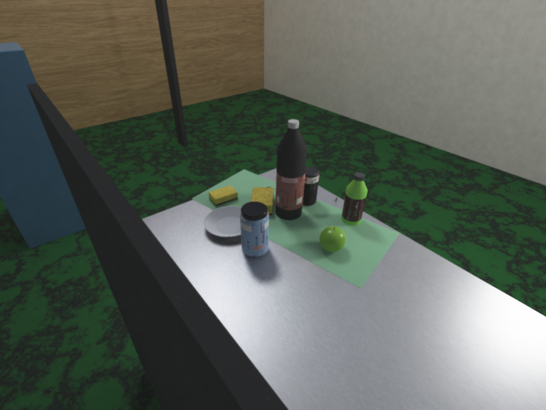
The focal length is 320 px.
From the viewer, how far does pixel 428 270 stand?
86.0cm

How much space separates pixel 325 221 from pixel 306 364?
48.0 centimetres

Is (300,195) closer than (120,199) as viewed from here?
No

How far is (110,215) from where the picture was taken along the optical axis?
0.34 meters

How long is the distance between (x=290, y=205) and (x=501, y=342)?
61.0cm

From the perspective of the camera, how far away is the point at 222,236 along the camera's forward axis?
0.92 metres

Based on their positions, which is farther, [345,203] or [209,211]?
[209,211]

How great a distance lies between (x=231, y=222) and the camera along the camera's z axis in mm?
1007

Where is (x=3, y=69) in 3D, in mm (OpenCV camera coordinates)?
(-1296, -652, 1543)

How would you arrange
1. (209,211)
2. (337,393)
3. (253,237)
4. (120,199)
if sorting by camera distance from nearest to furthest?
(120,199) < (337,393) < (253,237) < (209,211)

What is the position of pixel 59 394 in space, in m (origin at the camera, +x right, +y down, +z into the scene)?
(-0.872, 0.771, 1.306)

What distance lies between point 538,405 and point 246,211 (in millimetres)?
698

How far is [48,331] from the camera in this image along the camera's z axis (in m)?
1.54

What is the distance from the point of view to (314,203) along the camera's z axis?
1097mm

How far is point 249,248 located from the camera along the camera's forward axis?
0.87m

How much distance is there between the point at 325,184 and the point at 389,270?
1.87 meters

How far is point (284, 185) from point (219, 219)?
0.24 m

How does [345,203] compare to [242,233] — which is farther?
[345,203]

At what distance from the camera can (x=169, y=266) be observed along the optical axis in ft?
0.87

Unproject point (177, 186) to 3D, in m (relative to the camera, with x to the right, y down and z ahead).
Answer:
(-0.783, -0.148, 2.619)

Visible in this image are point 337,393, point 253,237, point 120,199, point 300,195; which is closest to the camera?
point 120,199

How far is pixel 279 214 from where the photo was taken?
1030 mm

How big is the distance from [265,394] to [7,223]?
271.9cm
